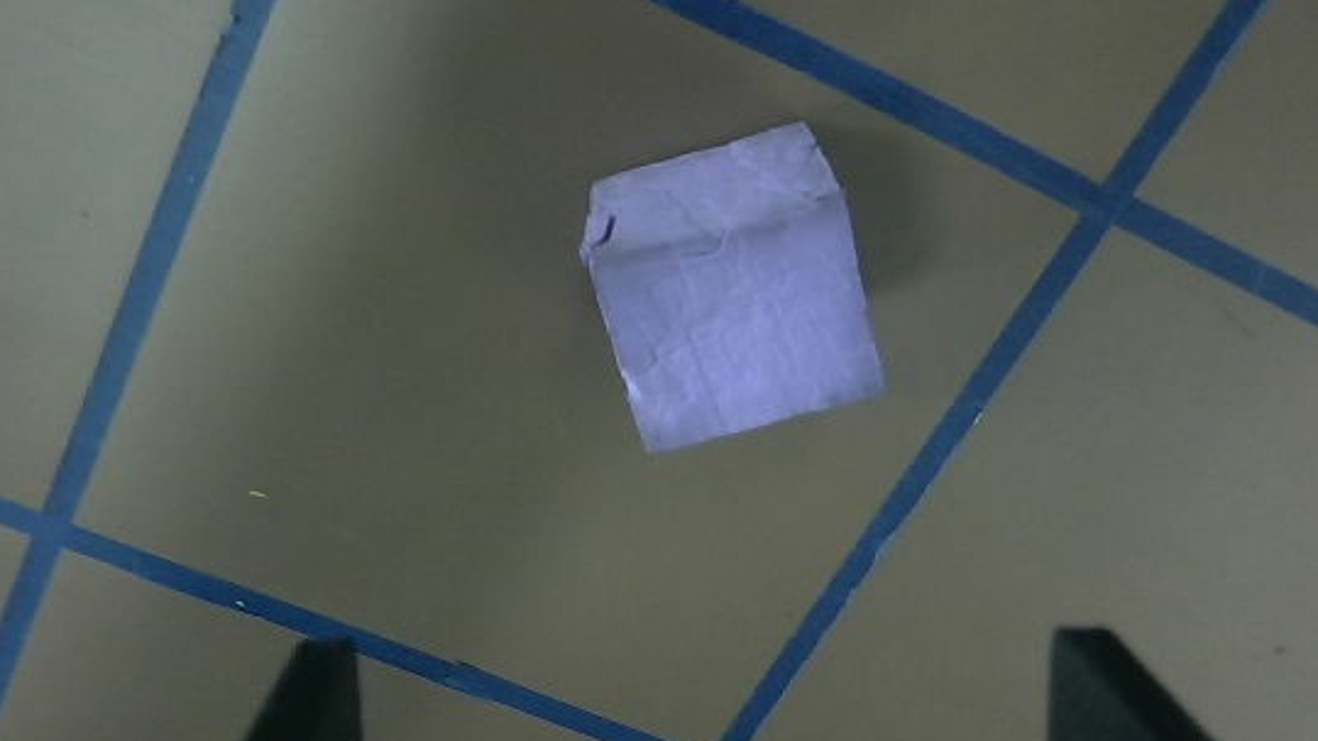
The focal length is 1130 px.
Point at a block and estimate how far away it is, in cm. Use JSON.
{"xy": [717, 250], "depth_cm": 26.5}
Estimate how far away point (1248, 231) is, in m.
0.329
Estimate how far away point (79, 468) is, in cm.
35.0
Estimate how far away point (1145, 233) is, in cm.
32.8
